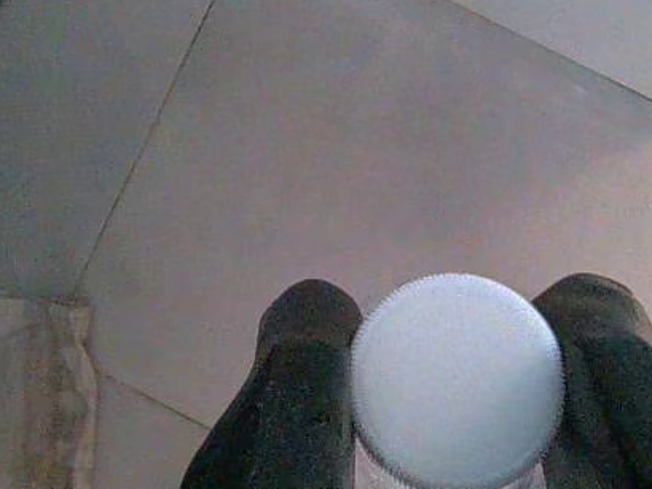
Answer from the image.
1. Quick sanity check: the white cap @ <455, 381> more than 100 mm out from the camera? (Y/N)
N.
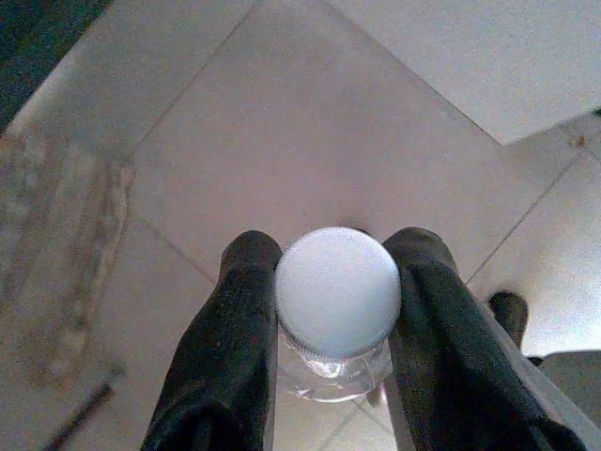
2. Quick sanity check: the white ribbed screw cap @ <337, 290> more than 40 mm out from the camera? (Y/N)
Y.
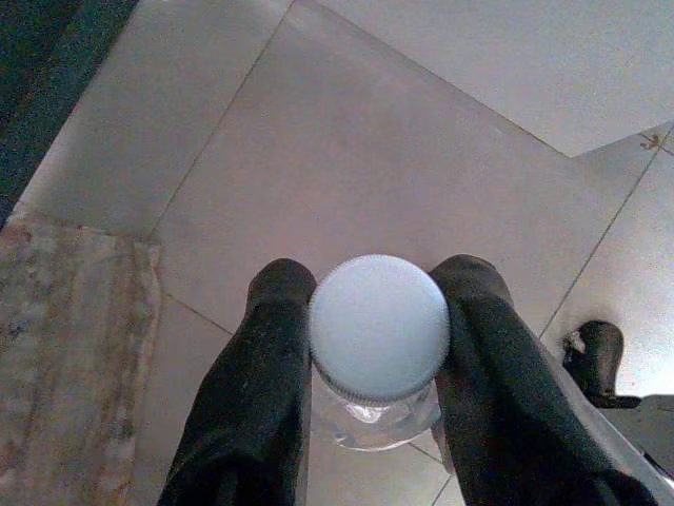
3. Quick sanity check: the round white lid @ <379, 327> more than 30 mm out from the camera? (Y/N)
Y.
